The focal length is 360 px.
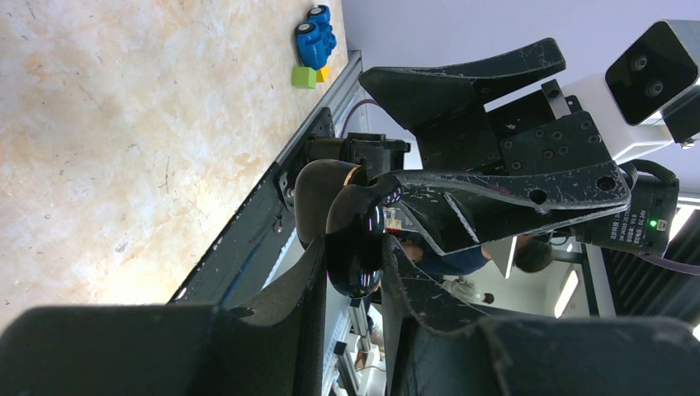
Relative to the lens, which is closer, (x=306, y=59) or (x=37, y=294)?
(x=37, y=294)

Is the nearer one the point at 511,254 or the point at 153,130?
the point at 153,130

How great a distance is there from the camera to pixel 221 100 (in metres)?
0.36

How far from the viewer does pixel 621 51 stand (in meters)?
0.61

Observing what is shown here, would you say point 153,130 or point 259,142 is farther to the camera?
point 259,142

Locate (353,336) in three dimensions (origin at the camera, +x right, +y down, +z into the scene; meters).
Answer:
(-0.005, 0.356, 0.917)

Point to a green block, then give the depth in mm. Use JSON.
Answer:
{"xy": [303, 77], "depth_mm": 493}

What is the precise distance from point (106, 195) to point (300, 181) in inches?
7.30

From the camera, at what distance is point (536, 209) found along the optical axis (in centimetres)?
19.2

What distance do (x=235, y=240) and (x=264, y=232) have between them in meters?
0.06

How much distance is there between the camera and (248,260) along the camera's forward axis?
1.432 feet

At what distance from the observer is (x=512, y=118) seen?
22.1cm

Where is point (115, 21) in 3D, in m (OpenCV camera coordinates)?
(-0.168, -0.124, 0.246)

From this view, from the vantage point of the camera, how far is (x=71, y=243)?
236 mm

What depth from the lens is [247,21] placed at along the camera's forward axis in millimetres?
384

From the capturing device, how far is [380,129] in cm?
87.3

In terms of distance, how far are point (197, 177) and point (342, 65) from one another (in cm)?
41.7

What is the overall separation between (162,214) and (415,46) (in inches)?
22.93
